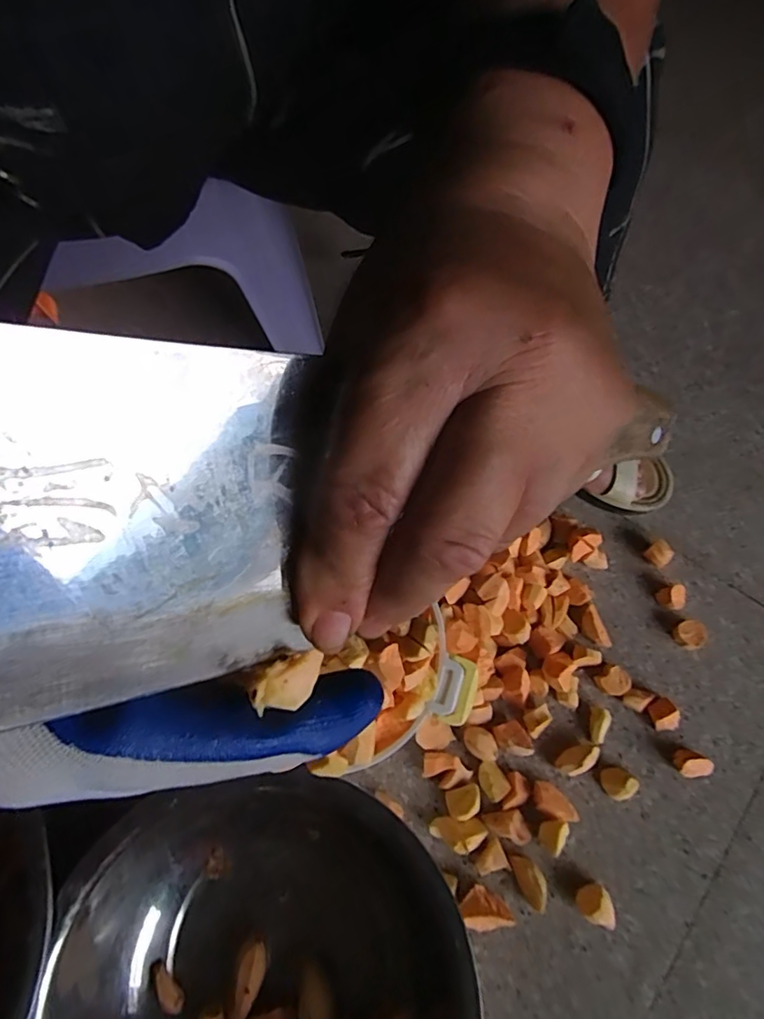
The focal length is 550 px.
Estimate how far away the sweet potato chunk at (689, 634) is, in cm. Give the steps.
Edge pixels: (671, 634), (707, 634)
Real size ≈ 3.9 cm
Size in the image = 707 - 671 = 36 px
Distance from the camera = focal length · real size / size in the image = 550 · 3.9 / 36 = 59.6 cm
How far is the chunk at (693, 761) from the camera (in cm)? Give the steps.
Edge pixels: (671, 756), (712, 773)
Real size ≈ 4.4 cm
Size in the image = √((712 - 671)² + (773 - 756)²) = 44 px
Distance from the camera = focal length · real size / size in the image = 550 · 4.4 / 44 = 55.0 cm
